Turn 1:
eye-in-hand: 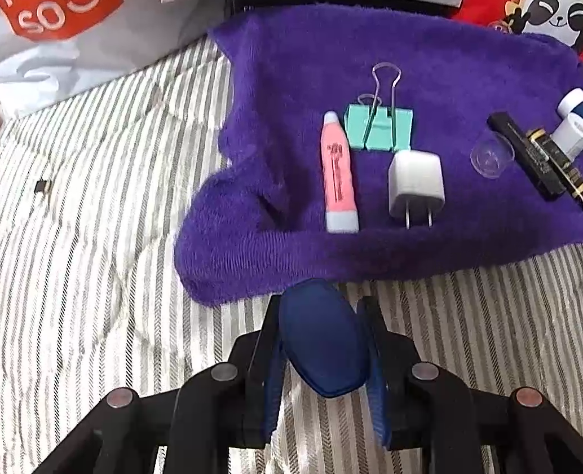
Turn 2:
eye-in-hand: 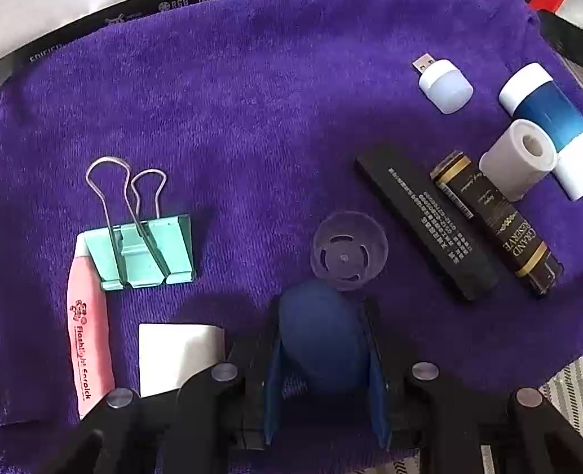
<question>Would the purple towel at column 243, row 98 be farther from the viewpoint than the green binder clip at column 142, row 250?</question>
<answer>Yes</answer>
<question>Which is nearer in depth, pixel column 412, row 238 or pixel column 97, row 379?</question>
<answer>pixel column 97, row 379</answer>
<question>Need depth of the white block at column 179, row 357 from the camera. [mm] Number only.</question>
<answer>100</answer>
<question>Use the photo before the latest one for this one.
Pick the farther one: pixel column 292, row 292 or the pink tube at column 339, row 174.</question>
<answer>pink tube at column 339, row 174</answer>
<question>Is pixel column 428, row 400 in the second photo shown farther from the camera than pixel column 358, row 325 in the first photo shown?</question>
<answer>No</answer>
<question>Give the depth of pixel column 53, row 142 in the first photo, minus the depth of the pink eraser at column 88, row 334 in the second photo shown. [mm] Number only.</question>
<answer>103</answer>
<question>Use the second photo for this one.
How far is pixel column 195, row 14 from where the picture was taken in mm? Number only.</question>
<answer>148</answer>
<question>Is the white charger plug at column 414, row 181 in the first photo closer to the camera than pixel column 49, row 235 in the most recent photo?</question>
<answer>No</answer>
